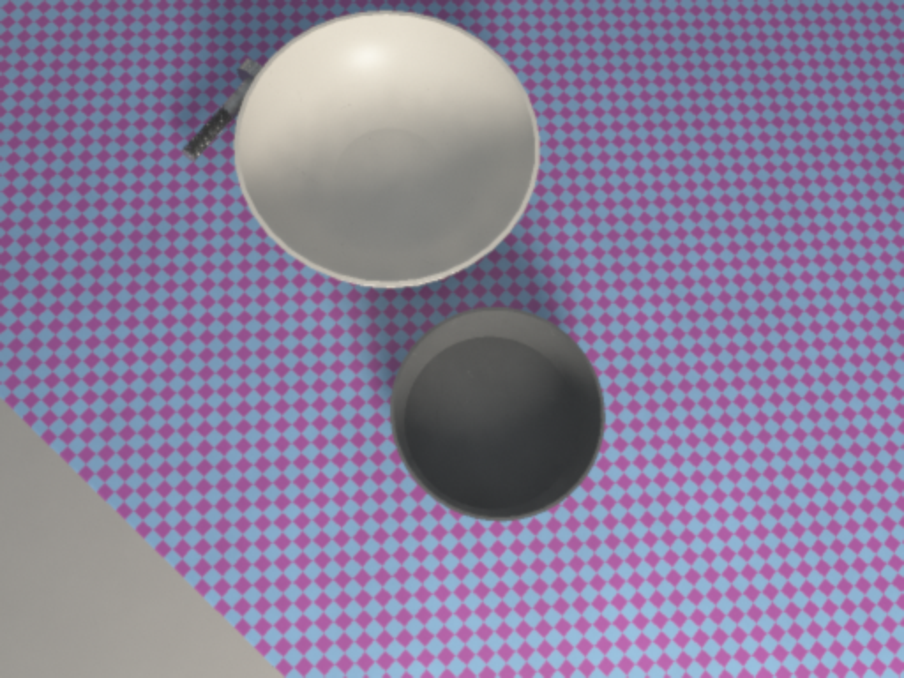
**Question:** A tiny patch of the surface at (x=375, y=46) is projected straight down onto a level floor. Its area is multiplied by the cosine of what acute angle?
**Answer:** 58°

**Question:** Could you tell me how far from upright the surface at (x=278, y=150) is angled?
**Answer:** 44°

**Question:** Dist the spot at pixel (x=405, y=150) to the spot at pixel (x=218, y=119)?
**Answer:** 130 mm

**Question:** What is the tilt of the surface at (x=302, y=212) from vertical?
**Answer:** 53°

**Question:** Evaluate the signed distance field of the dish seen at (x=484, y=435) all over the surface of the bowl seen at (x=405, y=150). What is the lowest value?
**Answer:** 24 mm

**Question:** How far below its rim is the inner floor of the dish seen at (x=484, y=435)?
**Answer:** 40 mm

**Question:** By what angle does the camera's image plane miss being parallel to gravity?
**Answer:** 75°

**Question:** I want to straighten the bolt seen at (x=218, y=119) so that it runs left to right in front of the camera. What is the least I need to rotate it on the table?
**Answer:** 55°

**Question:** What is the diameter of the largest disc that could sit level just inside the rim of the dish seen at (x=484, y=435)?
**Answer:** 126 mm

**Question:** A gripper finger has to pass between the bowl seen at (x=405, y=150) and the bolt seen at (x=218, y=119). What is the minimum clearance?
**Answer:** 20 mm

